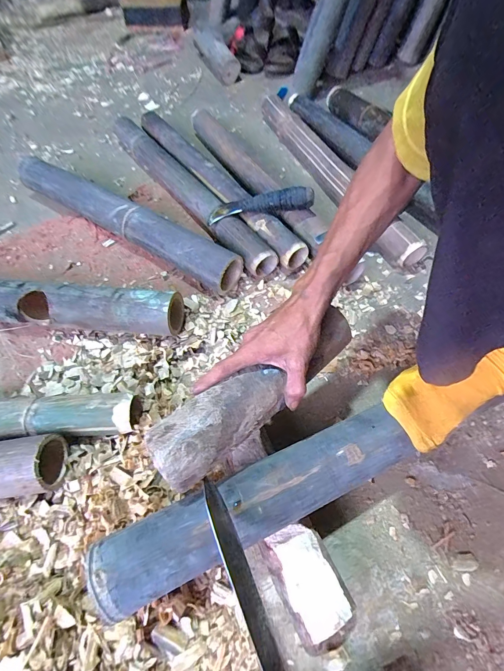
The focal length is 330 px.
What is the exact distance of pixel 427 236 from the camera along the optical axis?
0.663m

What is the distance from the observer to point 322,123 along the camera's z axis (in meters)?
0.788

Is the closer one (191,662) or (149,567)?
(149,567)

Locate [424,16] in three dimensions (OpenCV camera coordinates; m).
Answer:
(0.474, -0.880, 0.902)

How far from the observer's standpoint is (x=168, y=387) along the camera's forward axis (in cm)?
52.8

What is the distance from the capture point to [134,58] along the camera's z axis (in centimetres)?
112.4

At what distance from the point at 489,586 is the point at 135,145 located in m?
1.044

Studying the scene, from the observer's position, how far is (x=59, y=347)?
1.847 feet

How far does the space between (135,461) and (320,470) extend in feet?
0.811

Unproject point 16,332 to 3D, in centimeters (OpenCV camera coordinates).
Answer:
(-42.0, -0.5, 58.5)

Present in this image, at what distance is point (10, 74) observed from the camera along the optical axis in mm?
1237

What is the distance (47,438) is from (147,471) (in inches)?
5.27

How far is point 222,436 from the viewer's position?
12.88 inches

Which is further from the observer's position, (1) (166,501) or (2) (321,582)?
(1) (166,501)

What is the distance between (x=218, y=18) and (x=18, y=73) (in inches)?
31.89

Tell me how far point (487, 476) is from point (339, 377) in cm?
23.5

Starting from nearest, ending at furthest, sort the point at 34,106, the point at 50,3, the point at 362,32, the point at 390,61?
the point at 362,32 → the point at 390,61 → the point at 34,106 → the point at 50,3

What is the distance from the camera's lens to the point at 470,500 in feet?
1.432

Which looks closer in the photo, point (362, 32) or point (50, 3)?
point (362, 32)

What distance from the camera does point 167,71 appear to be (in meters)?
1.041

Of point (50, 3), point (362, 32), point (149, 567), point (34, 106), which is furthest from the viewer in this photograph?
point (50, 3)

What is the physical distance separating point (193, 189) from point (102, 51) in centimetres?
91.4

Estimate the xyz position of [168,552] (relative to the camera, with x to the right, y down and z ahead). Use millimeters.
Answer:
(-78, 204, 308)
